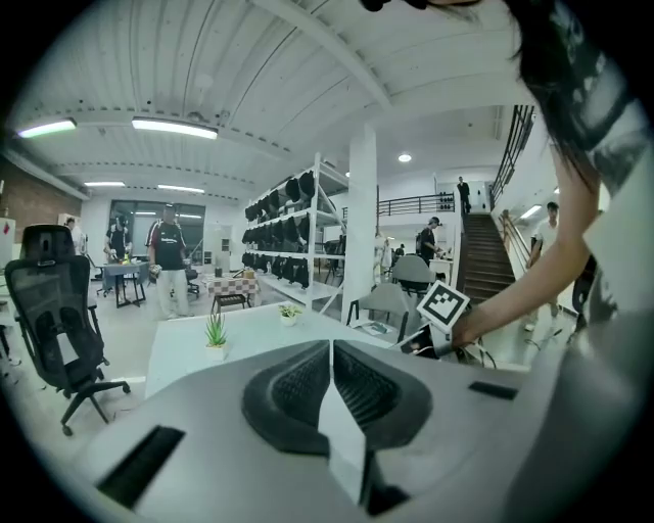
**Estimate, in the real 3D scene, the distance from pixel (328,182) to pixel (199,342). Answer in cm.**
roughly 176.3cm

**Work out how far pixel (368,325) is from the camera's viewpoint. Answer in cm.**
roughly 127.1cm

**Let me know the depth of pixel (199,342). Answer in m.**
roughly 0.365m

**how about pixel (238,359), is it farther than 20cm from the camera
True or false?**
true

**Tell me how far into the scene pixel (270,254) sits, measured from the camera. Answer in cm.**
roughly 196.2cm

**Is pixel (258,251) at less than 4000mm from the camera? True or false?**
true

